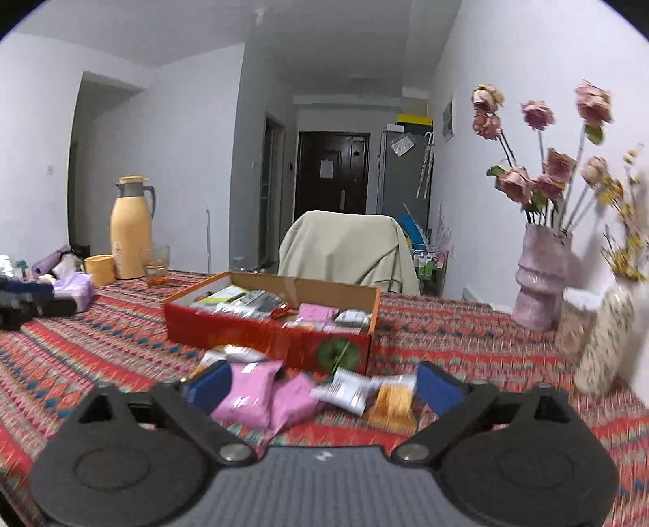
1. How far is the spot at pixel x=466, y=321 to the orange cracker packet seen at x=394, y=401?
Best guess: 377 millimetres.
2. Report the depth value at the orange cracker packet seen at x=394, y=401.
297 millimetres or so.
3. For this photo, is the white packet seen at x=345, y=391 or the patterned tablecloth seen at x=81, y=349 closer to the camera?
The white packet is the nearer one.
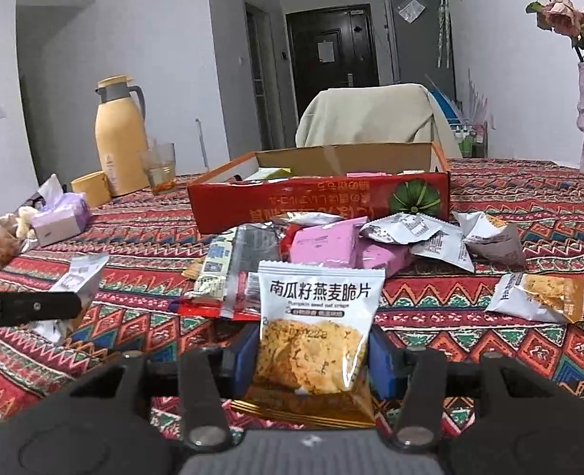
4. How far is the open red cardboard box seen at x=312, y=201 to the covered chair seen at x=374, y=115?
Best guess: 944 millimetres.
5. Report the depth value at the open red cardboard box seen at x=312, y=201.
390 millimetres or so.
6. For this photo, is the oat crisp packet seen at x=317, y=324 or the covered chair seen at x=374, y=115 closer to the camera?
The oat crisp packet is the nearer one.
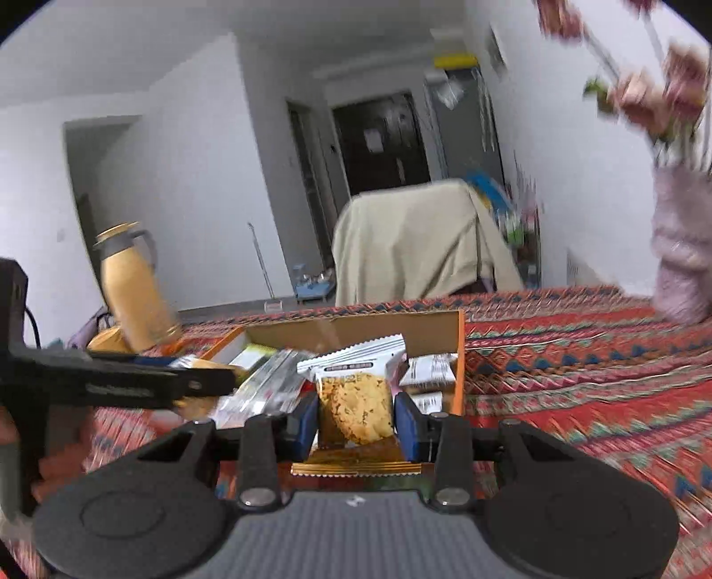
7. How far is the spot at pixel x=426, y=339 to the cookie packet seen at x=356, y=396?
Best guess: 272 millimetres.
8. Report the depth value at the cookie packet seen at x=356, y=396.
135 millimetres or so.
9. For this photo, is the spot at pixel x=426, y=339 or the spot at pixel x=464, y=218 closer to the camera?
The spot at pixel x=426, y=339 is the nearer one.
